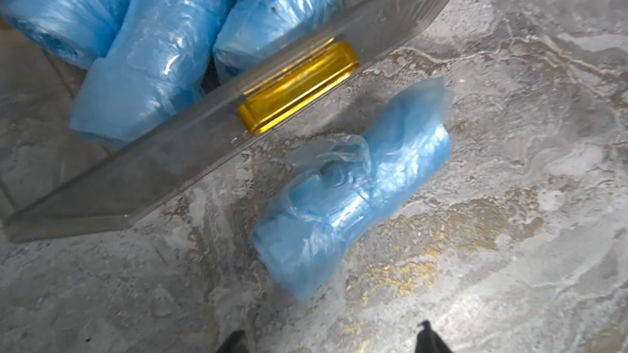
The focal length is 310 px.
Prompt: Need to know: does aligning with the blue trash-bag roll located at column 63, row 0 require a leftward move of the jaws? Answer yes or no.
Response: yes

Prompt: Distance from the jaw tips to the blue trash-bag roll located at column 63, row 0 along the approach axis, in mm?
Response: 67

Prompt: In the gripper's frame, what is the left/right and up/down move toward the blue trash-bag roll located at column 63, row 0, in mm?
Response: 101 left, 91 up

